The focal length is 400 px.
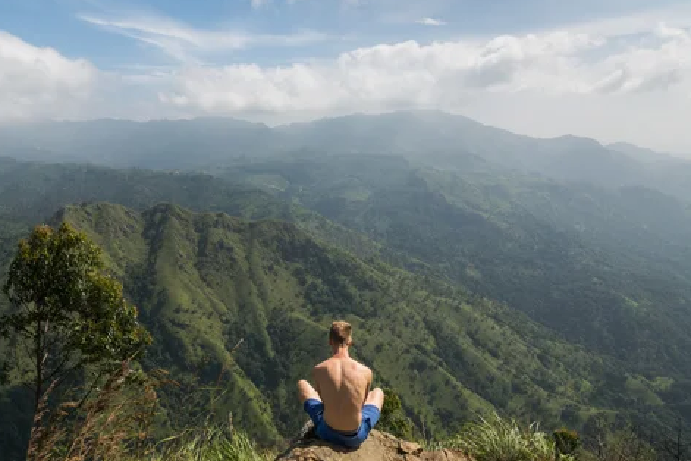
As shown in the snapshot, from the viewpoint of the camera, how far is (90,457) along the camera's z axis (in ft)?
12.2

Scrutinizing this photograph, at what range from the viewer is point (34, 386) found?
1006 centimetres

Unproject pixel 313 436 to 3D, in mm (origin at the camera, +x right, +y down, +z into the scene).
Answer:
(-467, 2834, 5645)

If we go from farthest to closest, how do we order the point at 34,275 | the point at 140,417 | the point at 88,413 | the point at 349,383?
the point at 34,275, the point at 349,383, the point at 140,417, the point at 88,413

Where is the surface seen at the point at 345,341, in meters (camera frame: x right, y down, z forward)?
(-0.02, 1.55, 5.73)

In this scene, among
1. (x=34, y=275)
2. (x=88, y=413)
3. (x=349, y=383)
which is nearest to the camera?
(x=88, y=413)

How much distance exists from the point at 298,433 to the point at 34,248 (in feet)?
29.6

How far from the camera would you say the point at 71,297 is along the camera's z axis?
34.0ft

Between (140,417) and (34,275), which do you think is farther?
(34,275)

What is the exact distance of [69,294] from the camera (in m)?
10.3

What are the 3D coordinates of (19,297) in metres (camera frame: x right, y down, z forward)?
(-8.68, 1.79, 10.18)

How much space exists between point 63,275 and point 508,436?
1087 cm

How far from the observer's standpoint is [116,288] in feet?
37.0

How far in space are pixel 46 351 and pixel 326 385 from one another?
8778mm

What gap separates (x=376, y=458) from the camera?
18.1 feet

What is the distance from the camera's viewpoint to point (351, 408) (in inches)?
208

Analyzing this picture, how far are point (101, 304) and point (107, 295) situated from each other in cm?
28

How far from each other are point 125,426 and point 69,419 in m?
1.38

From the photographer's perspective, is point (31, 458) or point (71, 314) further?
point (71, 314)

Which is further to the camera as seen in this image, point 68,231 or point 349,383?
point 68,231

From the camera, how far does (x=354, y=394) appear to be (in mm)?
5309

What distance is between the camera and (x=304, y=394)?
20.3 feet

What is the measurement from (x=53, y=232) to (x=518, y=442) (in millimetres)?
12081
